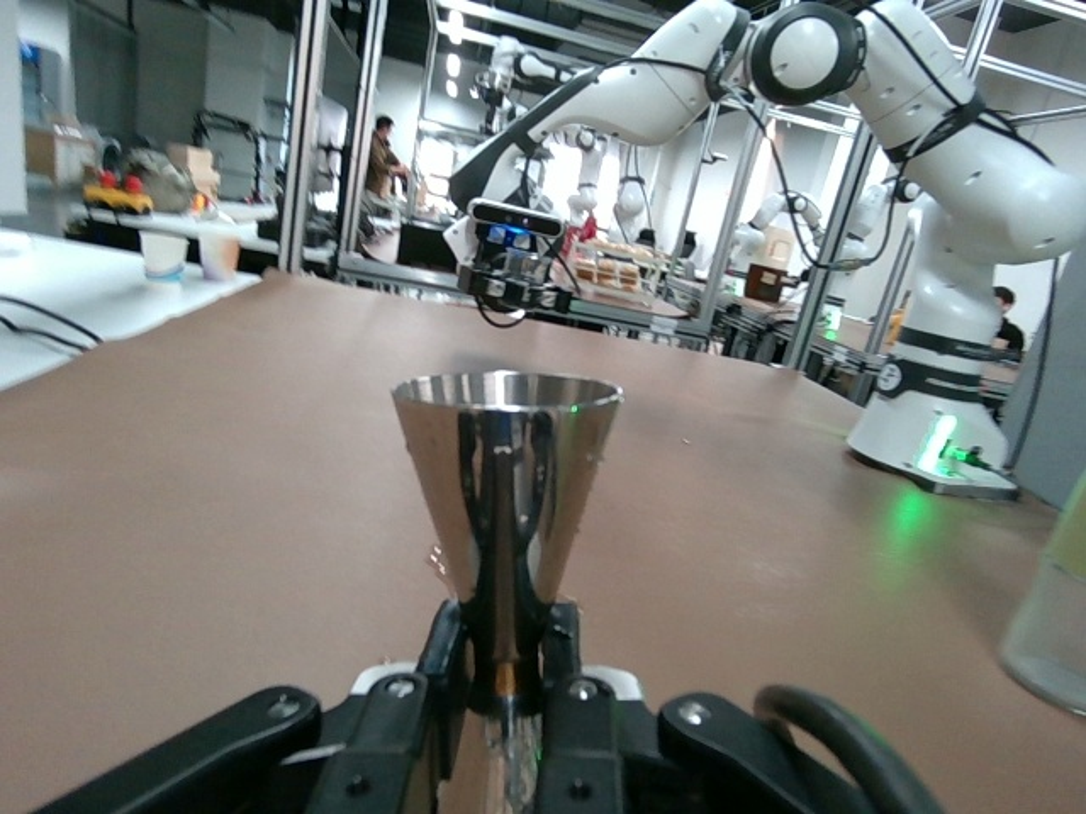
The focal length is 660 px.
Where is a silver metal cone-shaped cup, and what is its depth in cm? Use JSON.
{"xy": [503, 445], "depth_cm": 11.6}
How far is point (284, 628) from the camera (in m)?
0.342
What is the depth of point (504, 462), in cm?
11.8
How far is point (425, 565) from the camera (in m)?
0.429
